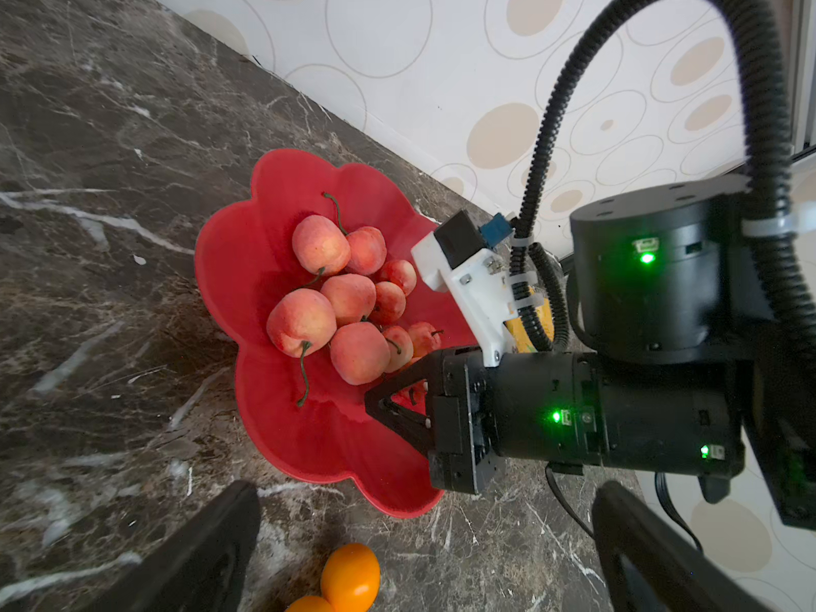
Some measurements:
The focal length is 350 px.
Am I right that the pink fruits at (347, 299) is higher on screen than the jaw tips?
Yes.
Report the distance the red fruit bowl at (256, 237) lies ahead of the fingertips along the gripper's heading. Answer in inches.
Around 5.9 in forward.
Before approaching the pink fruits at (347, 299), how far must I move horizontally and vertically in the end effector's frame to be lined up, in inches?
You'd move 2.2 in left and 0.9 in down.
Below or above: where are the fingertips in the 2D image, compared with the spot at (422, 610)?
In the 2D image, the fingertips are above the spot at (422, 610).
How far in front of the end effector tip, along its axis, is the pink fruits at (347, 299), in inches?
Roughly 6.3 in.
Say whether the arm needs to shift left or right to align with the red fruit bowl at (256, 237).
Easy: left.
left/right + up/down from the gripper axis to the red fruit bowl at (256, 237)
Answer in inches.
You'd move 4.2 in left and 1.0 in up.
